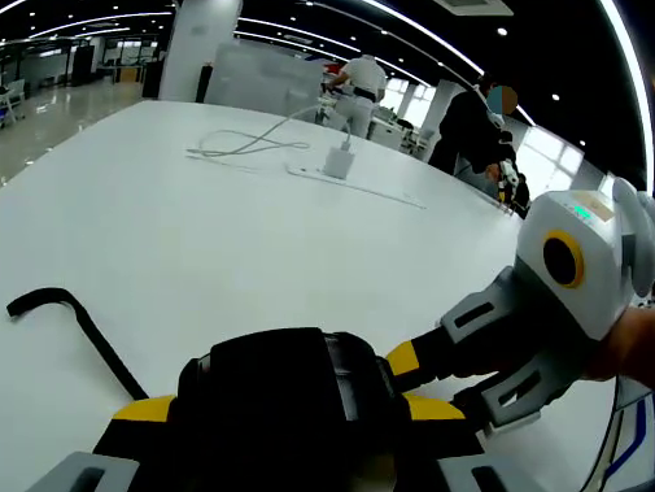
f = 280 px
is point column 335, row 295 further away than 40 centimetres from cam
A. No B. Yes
A

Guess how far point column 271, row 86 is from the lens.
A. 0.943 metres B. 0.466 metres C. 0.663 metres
A

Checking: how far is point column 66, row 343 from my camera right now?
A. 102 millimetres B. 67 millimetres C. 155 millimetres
A

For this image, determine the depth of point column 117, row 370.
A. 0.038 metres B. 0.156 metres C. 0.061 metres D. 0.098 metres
D

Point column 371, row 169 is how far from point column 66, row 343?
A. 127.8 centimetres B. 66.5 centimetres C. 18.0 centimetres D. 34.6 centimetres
B

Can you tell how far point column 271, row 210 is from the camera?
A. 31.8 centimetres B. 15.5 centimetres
A

